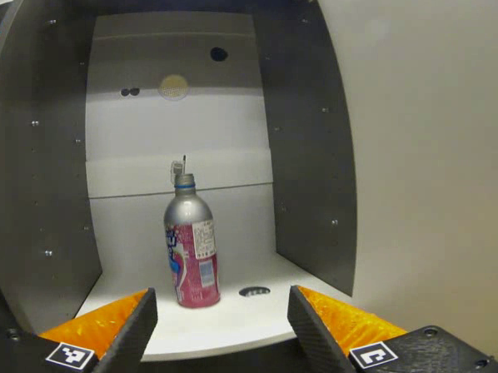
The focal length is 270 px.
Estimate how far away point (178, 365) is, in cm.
19.9
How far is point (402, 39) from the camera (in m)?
0.161
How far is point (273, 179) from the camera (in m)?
0.481
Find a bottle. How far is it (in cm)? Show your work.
Location: (188, 216)
Edges: (165, 237), (214, 232)
Size in the image = √((214 - 165)² + (237 - 232)²) = 49 px
Physical size ≈ 5.9 cm
Depth = focal length · physical size / size in the image = 270 · 5.9 / 49 = 32.5 cm
